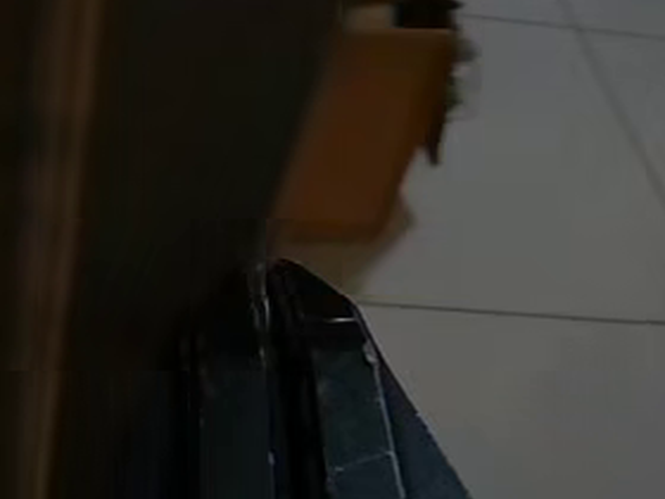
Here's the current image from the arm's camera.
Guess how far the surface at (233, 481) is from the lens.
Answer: about 3.1 in
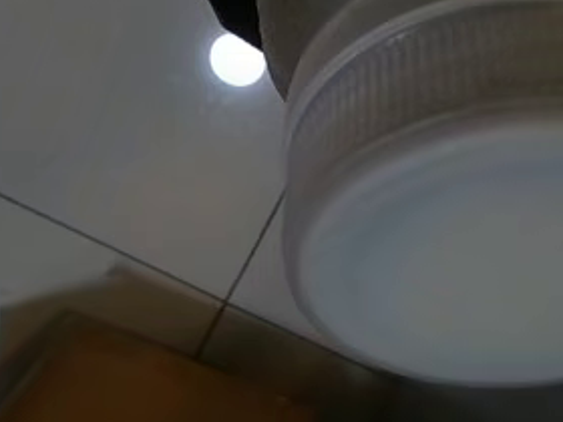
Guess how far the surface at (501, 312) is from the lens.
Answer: about 2.8 in
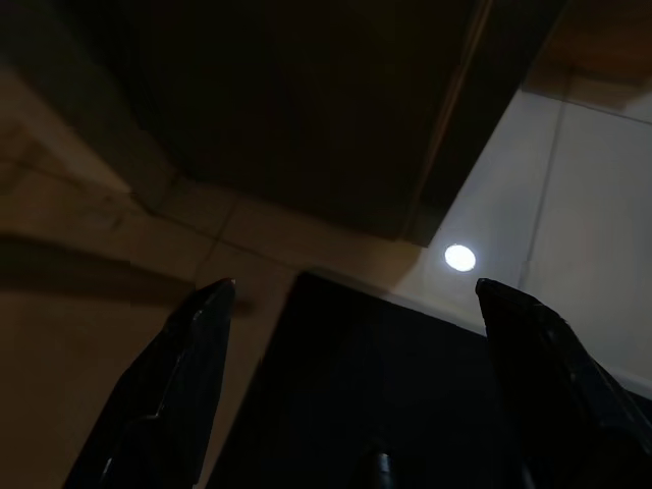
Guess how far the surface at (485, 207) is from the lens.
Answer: about 34.3 in
